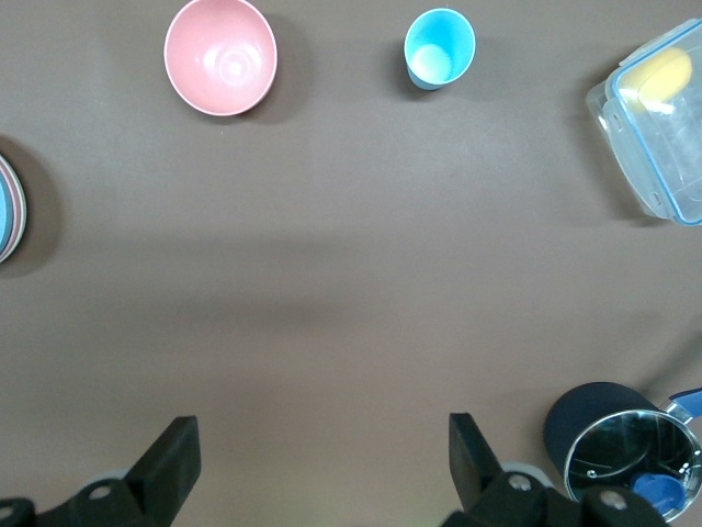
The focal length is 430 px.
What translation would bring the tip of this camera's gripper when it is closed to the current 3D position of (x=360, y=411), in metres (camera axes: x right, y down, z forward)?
(0.021, 0.155, 0.460)

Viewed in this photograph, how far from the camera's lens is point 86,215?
0.59 meters

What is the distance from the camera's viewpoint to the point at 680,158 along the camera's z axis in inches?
18.55

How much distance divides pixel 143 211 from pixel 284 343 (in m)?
0.27

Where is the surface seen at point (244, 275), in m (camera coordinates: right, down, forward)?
(-0.154, 0.014, 0.596)

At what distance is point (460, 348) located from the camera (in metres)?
0.60

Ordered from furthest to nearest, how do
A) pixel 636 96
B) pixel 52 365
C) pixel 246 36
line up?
pixel 52 365, pixel 246 36, pixel 636 96

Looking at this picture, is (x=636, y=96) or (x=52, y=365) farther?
(x=52, y=365)

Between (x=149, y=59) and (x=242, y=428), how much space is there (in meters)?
0.53

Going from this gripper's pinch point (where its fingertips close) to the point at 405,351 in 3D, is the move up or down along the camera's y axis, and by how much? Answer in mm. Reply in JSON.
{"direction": "down", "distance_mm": 63}

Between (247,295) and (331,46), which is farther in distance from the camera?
(247,295)

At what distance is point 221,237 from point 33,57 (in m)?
0.34

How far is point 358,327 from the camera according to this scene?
600 mm

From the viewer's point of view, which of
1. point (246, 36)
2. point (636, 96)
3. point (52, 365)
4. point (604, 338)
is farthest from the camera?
point (52, 365)

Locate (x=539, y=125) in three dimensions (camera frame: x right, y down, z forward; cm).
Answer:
(23.7, -17.8, 53.9)

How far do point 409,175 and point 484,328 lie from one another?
0.24m

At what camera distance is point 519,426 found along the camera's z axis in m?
0.61

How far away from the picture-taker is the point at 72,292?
61.5cm

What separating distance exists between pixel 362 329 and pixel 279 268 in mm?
145

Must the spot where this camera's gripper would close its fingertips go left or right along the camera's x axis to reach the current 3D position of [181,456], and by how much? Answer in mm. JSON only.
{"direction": "left", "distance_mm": 44}

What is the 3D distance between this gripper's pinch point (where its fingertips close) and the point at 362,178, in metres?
0.44

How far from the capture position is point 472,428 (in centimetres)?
13.4

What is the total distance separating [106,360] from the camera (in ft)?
2.07

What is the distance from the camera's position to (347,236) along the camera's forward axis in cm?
57.8

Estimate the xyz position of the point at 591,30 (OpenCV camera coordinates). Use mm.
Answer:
(292, -288, 515)

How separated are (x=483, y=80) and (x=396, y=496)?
0.61 meters

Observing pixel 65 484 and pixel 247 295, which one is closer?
pixel 247 295
